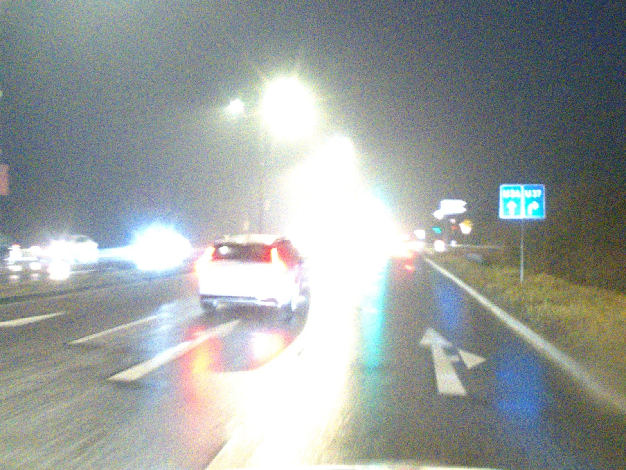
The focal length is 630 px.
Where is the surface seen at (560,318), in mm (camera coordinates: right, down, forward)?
(4167, 1343, 10479)

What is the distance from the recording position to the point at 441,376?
7094 millimetres

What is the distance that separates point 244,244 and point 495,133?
9801mm

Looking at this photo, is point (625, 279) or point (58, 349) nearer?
point (58, 349)

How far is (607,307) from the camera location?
489 inches

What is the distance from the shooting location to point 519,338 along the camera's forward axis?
1004 cm

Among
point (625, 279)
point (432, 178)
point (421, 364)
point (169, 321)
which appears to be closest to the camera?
point (421, 364)

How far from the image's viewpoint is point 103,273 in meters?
20.6

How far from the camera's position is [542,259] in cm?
2633

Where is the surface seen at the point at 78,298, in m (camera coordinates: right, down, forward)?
(-5.21, 1.34, 14.31)

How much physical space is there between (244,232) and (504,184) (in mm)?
9768

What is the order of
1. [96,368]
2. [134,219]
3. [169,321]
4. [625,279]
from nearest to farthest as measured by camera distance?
[96,368], [169,321], [625,279], [134,219]

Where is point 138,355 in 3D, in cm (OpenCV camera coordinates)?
(-217, 142, 797)

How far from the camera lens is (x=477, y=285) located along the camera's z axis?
746 inches

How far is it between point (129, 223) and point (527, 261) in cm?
5346

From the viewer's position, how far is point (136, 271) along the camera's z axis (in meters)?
21.8

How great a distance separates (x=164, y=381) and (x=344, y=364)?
2.14 metres

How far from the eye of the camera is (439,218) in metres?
69.9

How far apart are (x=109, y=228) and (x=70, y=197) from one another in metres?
9.45

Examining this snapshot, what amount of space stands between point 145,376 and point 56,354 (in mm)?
1735

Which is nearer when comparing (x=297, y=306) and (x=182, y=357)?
(x=182, y=357)

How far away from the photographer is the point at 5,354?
7763mm

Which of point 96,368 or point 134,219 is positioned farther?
point 134,219
